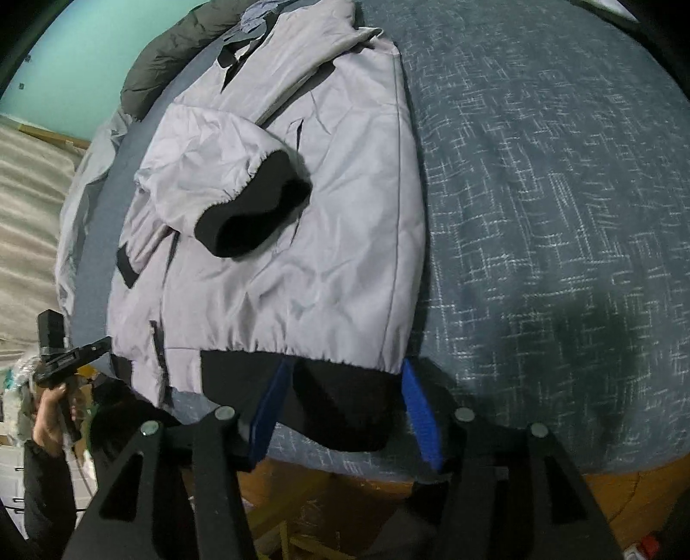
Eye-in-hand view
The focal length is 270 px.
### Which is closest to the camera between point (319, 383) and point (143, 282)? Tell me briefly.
Point (319, 383) is closer to the camera.

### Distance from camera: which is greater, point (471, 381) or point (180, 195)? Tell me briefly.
Point (180, 195) is deeper.

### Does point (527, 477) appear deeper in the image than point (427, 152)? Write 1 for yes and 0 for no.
0

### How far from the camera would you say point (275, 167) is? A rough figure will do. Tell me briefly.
Looks like 18 cm.

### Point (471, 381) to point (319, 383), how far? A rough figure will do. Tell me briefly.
Just about 7 cm.

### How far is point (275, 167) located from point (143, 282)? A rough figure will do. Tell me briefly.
Close to 26 cm.

